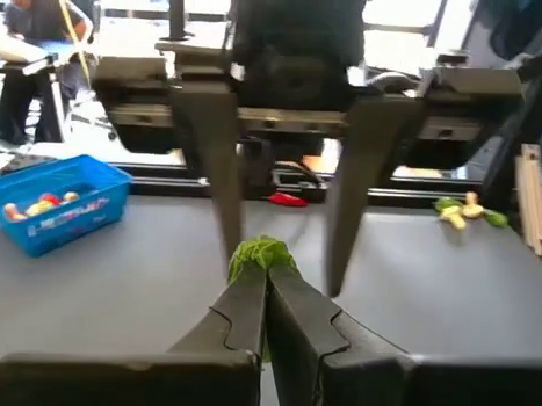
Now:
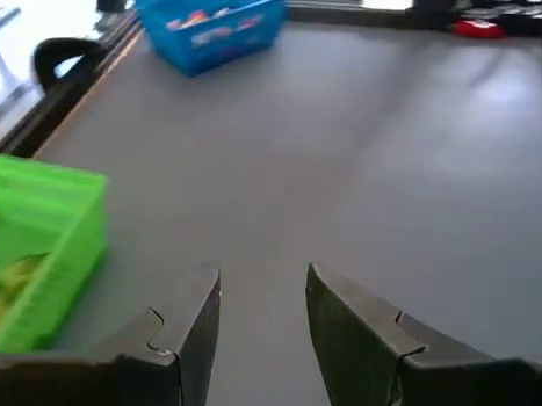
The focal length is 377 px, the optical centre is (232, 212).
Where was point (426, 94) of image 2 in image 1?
hidden
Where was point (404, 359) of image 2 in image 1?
on the gripper
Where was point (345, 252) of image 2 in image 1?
out of view
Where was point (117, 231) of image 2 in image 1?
out of view
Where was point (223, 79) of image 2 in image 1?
[68, 258]
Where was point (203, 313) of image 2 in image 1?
on the gripper
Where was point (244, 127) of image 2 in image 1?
[82, 309]
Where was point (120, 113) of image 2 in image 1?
out of view
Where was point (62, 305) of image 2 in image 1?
out of view
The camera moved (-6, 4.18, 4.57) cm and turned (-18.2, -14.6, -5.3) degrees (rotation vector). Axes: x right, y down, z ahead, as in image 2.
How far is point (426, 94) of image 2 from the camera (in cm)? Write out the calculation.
Same point in image 1: hidden, so can't triangulate
Estimated depth ≈ 36.8 cm
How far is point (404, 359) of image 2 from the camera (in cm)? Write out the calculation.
Same point in image 1: it moves with the camera, so can't triangulate
Estimated depth ≈ 5.8 cm
